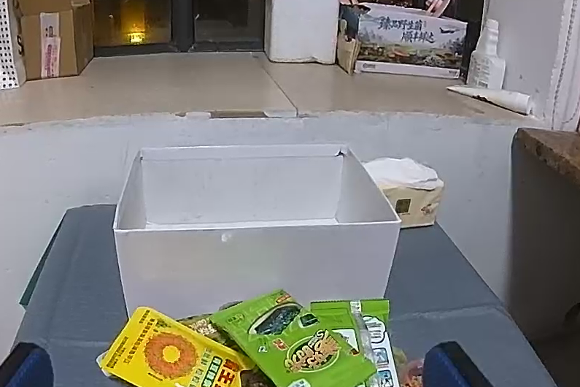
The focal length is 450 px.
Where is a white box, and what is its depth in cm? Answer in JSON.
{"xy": [295, 242], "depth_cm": 43.2}
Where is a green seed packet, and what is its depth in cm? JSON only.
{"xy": [304, 357], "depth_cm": 35.6}
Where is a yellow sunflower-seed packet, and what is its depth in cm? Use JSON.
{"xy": [154, 354], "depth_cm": 38.7}
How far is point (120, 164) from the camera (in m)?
0.72
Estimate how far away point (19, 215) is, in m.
0.73
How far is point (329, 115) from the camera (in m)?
0.72
